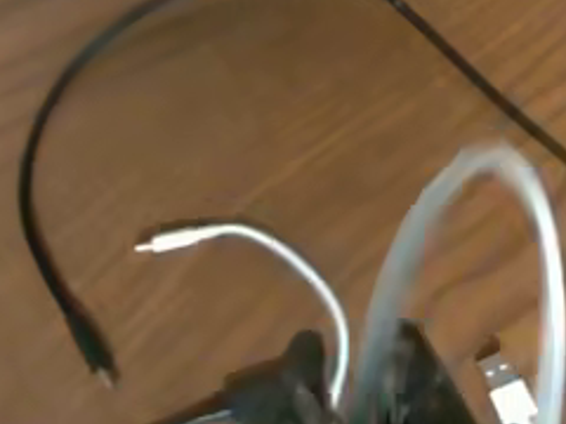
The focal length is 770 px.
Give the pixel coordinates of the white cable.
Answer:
(538, 220)

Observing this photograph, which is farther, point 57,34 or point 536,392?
point 57,34

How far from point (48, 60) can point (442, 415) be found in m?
0.307

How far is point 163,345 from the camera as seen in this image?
0.315m

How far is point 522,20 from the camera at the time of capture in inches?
13.45

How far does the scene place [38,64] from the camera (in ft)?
1.125

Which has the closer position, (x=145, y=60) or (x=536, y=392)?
(x=536, y=392)

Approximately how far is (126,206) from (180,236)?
2.7 centimetres

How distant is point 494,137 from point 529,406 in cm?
11.2

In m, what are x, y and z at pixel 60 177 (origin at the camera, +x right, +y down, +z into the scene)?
(-0.093, -0.015, 0.331)

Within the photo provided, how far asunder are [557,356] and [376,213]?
0.094m

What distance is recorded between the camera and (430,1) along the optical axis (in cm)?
34.5

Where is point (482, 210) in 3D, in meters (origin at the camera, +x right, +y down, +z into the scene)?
(0.085, -0.001, 0.323)

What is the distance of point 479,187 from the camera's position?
0.325 meters

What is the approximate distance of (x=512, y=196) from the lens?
324 millimetres

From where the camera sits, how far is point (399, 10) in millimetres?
342

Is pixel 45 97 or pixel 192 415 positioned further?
pixel 45 97

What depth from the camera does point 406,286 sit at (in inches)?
12.45
